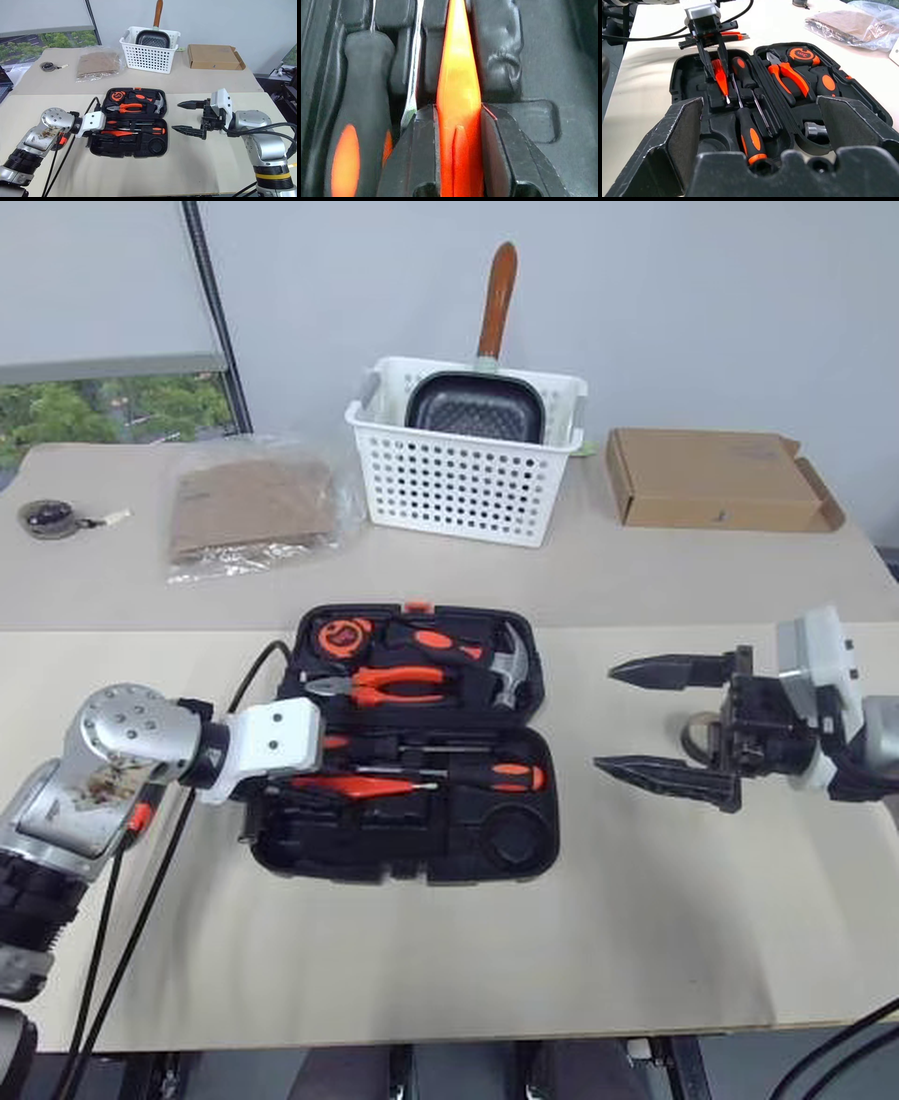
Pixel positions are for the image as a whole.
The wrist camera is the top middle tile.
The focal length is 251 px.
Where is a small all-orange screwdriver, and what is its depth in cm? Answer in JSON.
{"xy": [458, 92], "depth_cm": 9.2}
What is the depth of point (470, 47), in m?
0.099
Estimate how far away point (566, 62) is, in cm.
11.3
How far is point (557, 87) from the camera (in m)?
0.110
